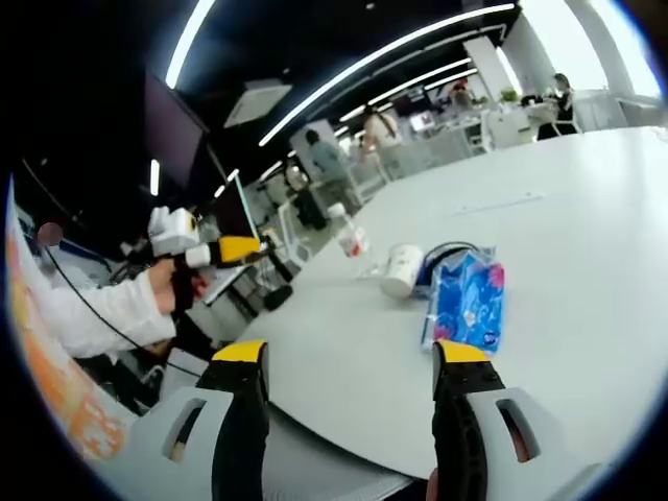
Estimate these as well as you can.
### Suppose the right side of the image were blacked out. Would the blue pack be hidden?
1) no 2) yes
2

### Which side of the frame should the arm head for if it wants to touch the blue pack: right or left?
1) left 2) right
2

